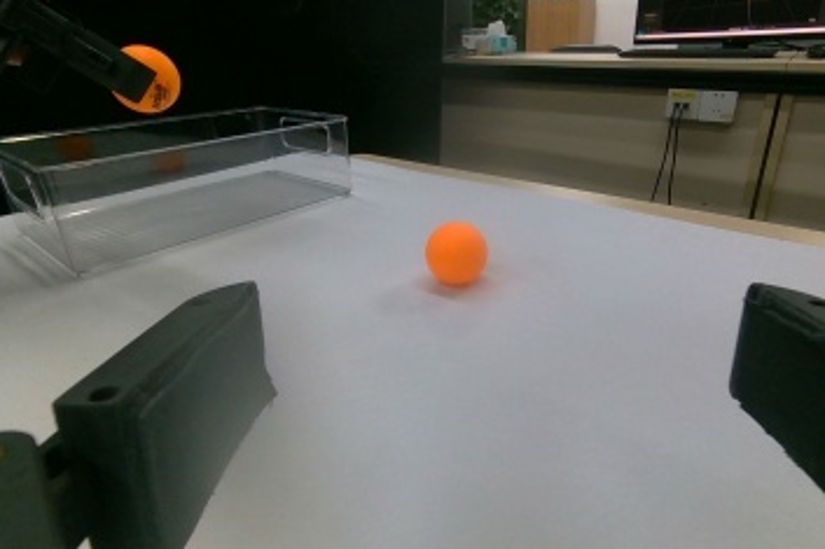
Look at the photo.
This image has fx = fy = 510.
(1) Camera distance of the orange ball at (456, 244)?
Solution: 31.0 cm
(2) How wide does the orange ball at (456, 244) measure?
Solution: 3.7 cm
